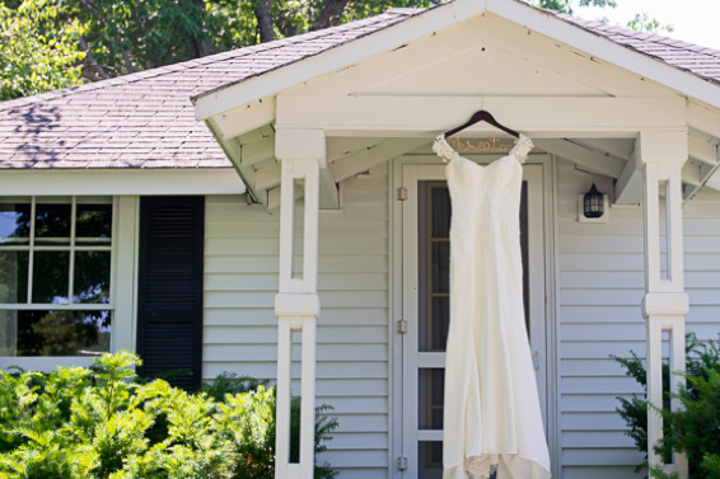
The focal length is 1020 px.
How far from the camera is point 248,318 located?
7.43 meters

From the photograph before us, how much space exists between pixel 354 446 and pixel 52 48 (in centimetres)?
1293

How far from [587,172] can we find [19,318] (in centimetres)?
423

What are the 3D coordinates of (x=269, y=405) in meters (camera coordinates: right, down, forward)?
(-0.51, 0.95, 5.89)

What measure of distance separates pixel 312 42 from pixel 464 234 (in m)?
3.67

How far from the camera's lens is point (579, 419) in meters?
6.88

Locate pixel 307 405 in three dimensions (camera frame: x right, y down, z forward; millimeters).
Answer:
(-270, 876, 5408)

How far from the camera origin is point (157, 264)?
24.7 ft

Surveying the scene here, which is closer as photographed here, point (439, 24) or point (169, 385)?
point (439, 24)

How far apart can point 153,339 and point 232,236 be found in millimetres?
910

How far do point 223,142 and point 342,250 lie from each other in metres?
1.76

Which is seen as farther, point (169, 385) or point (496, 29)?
point (169, 385)

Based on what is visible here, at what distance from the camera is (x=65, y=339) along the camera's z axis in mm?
7641

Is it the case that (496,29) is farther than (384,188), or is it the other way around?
(384,188)

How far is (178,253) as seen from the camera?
7524 mm

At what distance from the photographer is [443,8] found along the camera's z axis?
528 centimetres

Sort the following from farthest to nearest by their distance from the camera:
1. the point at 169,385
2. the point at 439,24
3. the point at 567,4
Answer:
the point at 567,4 → the point at 169,385 → the point at 439,24

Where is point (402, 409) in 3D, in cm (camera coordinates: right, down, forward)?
(29, 115, 687)

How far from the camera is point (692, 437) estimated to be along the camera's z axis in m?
4.98

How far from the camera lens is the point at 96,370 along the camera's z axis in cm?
715

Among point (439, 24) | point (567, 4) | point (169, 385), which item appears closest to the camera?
point (439, 24)

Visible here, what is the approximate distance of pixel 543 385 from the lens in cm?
688

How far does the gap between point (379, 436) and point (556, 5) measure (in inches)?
503
